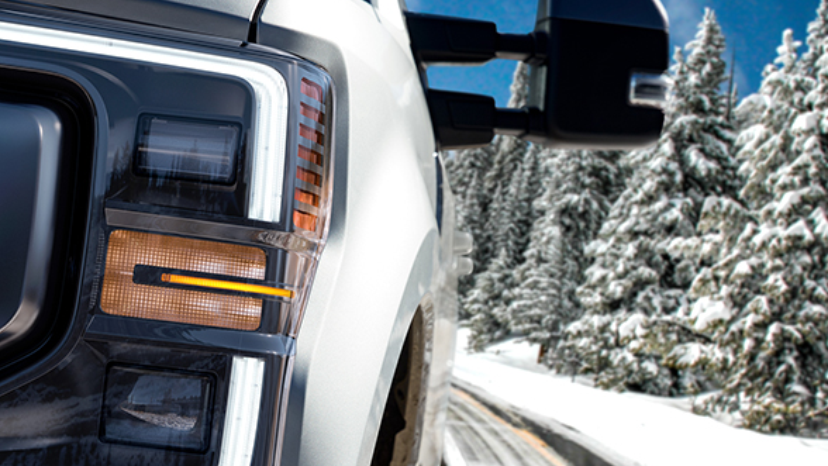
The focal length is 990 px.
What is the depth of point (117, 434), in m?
1.084
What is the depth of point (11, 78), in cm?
110.4
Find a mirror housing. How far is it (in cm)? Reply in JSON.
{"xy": [563, 59], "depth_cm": 173.5}
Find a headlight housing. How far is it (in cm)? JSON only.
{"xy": [154, 276], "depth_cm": 108.6}
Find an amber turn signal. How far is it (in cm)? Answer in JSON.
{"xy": [200, 290], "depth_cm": 109.4}
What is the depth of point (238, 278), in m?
1.095
